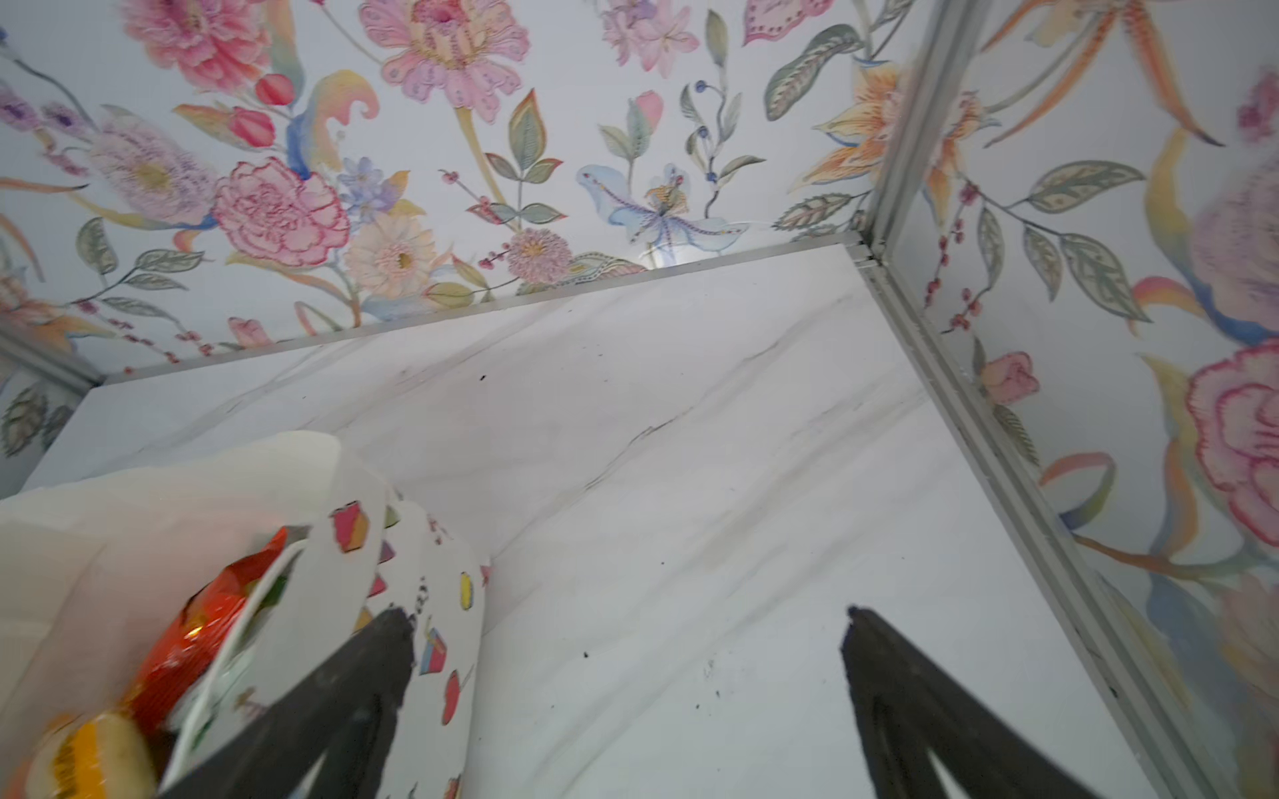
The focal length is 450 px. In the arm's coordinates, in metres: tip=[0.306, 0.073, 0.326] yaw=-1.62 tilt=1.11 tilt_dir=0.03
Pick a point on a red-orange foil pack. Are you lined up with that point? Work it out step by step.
Red-orange foil pack: pixel (184, 653)
Where the gripper would land if lowered straight down: (684, 705)
Error right in the picture ≈ -0.259 m
Error up in the picture ≈ 0.019 m
Picture right, in the arm's axes = (cos(yaw), sin(yaw)) = (cos(-1.62), sin(-1.62)) = (-0.049, -0.999)
Picture up, in the arm's axes = (-sin(yaw), cos(yaw)) = (0.999, -0.049)
Move = error right × picture right + error up × picture up = -0.259 × (-0.049, -0.999) + 0.019 × (0.999, -0.049) = (0.032, 0.258) m
Goal = tip + move = (0.306, 0.073) + (0.032, 0.258) = (0.338, 0.331) m
Length of the move = √(0.032² + 0.258²) = 0.260 m
Lined up (within 0.02 m)? 0.260 ≥ 0.02, so no
